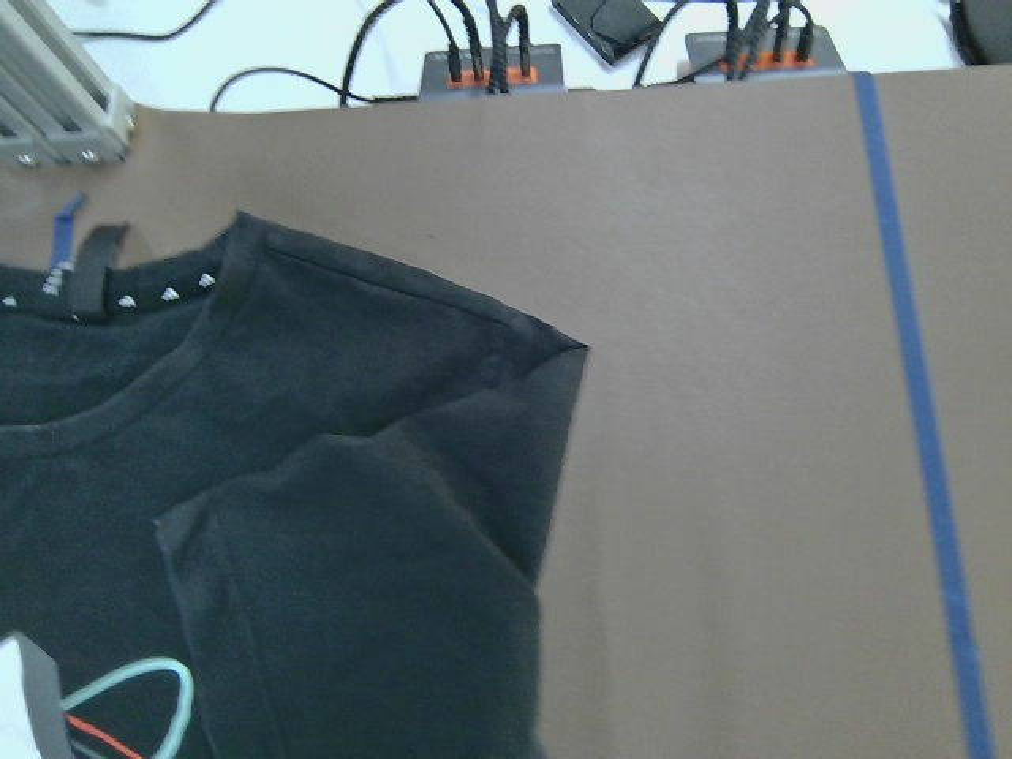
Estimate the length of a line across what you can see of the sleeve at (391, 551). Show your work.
Real size ≈ 16.4 cm
Endpoints: (162, 551), (543, 551)
Size in the image = 543 − 162 = 381 px
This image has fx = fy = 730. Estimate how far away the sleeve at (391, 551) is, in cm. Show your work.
Distance = focal length × real size / size in the image = 730 × 16.4 / 381 = 31.4 cm
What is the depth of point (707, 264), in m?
0.342
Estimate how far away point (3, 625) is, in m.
0.309
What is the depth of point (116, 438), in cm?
32.8
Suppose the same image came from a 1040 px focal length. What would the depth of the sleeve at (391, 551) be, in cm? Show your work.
Distance = focal length × real size / size in the image = 1040 × 16.4 / 381 = 44.8 cm
